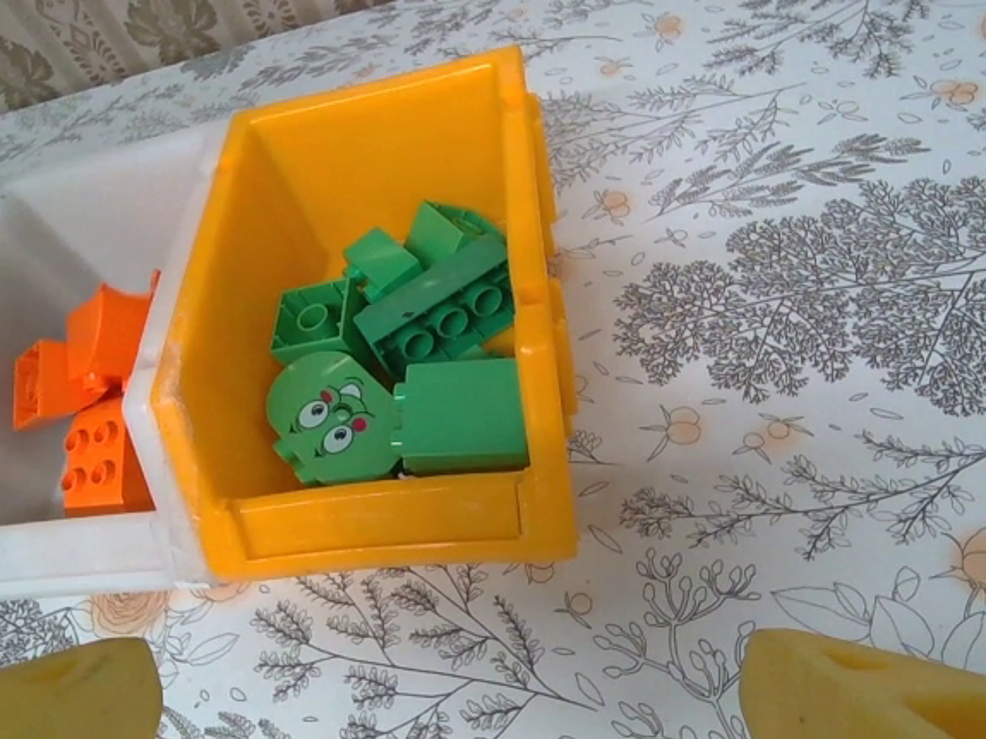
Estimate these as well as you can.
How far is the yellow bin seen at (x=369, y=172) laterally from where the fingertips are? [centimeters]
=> 3.0 left
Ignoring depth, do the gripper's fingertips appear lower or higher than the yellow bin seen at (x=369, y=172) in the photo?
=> lower
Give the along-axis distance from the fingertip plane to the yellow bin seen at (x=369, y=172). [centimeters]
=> 22.5
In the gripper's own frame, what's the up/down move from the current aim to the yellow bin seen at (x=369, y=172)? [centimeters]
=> 4.4 up
